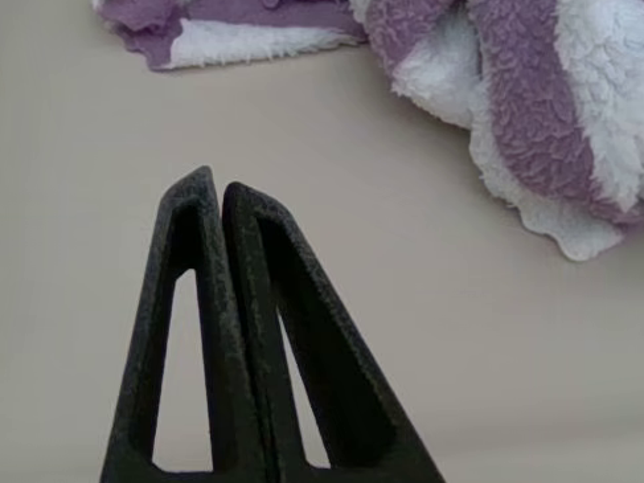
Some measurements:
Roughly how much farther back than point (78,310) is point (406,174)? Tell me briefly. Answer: By about 0.042 m.
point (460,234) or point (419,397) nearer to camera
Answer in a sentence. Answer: Point (419,397) is in front.
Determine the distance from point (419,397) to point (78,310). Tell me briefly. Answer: Close to 0.089 m.
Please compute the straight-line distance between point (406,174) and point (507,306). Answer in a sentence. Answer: I get 0.050 m.
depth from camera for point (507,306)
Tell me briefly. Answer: 0.233 m.
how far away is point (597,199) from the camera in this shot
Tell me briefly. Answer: 0.216 m from the camera.
